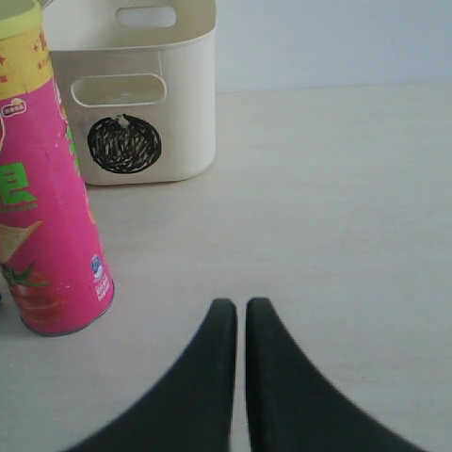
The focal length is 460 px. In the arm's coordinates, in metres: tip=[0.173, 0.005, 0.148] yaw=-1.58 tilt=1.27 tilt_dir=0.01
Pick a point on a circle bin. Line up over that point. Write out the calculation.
Circle bin: pixel (134, 60)
Going straight down, the gripper lands: below the picture
Offset right in the picture ≈ -0.093 m
Offset up in the picture ≈ 0.299 m
Picture right, in the arm's axes = (cos(yaw), sin(yaw)) = (cos(-1.58), sin(-1.58)) = (-0.009, -1.000)
Picture up, in the arm's axes = (-sin(yaw), cos(yaw)) = (1.000, -0.009)
Move = offset right × picture right + offset up × picture up = -0.093 × (-0.009, -1.000) + 0.299 × (1.000, -0.009) = (0.300, 0.090) m
Target = tip + move = (0.173, 0.005) + (0.300, 0.090) = (0.473, 0.095) m
Distance to move = √(0.300² + 0.090²) = 0.313 m
Lined up already (within 0.02 m)? 0.313 ≥ 0.02, so no
